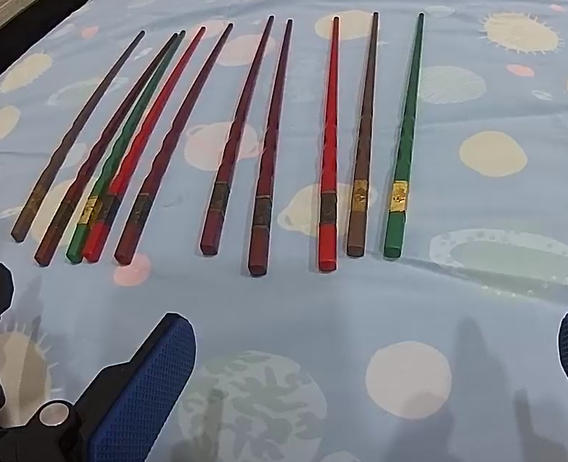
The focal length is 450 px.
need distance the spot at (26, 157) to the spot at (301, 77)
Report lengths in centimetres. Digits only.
20.1
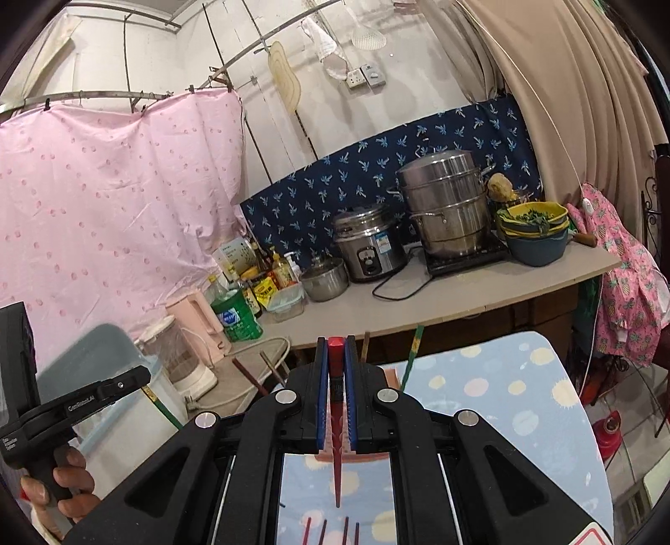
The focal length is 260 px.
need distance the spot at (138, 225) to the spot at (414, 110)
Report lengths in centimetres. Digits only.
124.0
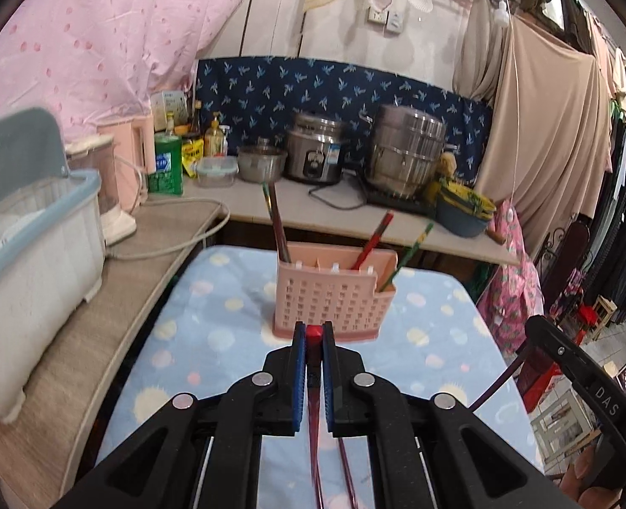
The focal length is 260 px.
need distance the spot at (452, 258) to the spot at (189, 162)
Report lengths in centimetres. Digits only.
105.9
